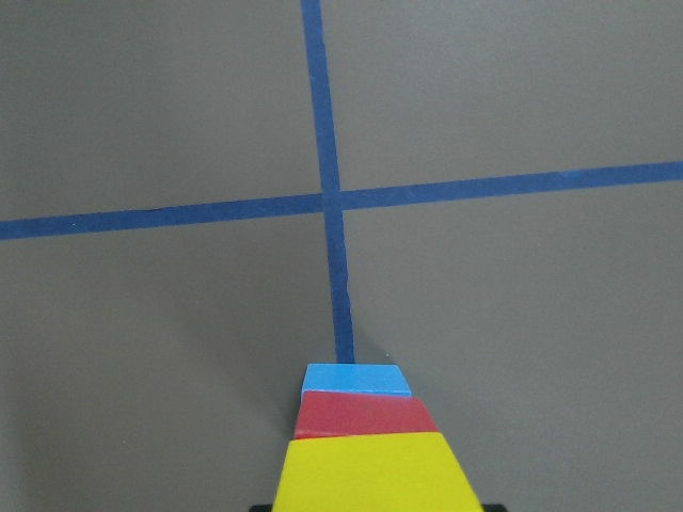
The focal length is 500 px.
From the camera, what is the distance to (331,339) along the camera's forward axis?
0.261 metres

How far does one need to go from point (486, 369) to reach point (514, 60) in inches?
6.40

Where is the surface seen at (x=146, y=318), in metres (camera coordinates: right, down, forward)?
(-0.102, 0.032, 0.261)

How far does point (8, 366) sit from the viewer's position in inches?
10.26

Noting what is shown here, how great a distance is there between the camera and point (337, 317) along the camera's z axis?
26.1 centimetres

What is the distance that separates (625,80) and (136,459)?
0.326 m

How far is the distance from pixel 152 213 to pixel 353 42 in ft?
0.452

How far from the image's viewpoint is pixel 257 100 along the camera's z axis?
0.844ft

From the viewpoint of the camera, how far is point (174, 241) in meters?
0.259

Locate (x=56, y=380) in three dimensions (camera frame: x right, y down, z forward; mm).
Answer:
(-151, 65, 261)

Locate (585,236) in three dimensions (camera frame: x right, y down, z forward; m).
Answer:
(0.128, -0.011, 0.260)

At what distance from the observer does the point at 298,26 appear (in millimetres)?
256

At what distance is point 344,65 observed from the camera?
257 millimetres

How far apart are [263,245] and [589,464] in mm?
210

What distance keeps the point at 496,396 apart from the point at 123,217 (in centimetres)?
21.8

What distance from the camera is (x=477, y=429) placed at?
26.3 centimetres

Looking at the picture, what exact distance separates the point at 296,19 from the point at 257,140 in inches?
2.56

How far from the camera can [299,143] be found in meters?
0.258
